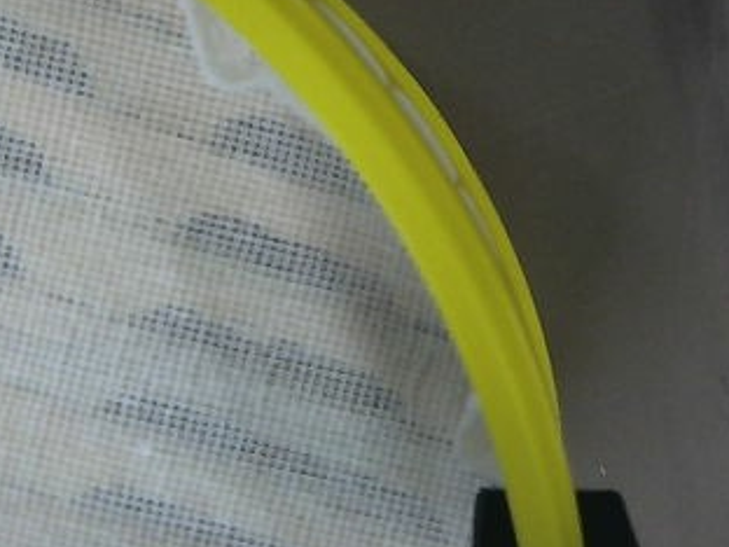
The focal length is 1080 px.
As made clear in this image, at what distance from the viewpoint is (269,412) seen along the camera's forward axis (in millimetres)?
163

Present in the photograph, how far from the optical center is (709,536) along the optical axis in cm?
25.2

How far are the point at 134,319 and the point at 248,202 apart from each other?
0.025m

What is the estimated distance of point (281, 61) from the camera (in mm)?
119

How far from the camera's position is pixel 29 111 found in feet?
0.516

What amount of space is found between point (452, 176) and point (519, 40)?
11.8 cm

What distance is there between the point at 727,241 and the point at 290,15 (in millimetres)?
152

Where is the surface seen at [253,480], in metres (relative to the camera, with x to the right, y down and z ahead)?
(-0.016, 0.030, 0.165)

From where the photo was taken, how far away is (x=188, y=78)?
15.2cm

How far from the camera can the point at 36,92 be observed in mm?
156

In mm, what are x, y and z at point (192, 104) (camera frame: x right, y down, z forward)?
(-24, -24, 153)

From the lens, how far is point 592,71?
235mm

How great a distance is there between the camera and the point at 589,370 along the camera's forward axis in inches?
9.73

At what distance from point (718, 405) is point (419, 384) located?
117 mm

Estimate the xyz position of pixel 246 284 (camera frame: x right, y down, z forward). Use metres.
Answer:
(-0.017, 0.001, 0.160)

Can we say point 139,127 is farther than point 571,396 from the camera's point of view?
No

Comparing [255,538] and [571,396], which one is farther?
[571,396]

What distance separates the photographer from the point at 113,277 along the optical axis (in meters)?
0.162

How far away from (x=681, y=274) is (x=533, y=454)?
0.128 m

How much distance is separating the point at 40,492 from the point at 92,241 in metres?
0.039
